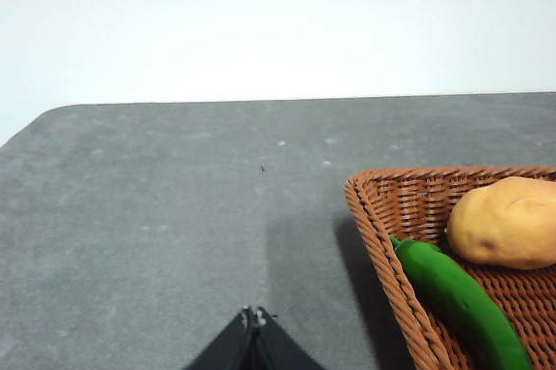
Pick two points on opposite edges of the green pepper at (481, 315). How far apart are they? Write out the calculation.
True size ≈ 2.8 cm
Opposite edges: (456, 334), (496, 304)
Size in the image = √((496 − 456)² + (334 − 304)²) = 50 px
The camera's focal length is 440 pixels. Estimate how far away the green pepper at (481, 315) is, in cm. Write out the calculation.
Depth = focal length × true size ÷ size in the image = 440 × 2.8 ÷ 50 = 24.6 cm
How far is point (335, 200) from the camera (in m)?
0.450
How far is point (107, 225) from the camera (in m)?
0.416
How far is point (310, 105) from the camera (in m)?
0.728
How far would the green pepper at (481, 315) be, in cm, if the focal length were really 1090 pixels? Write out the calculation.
Depth = focal length × true size ÷ size in the image = 1090 × 2.8 ÷ 50 = 61.0 cm
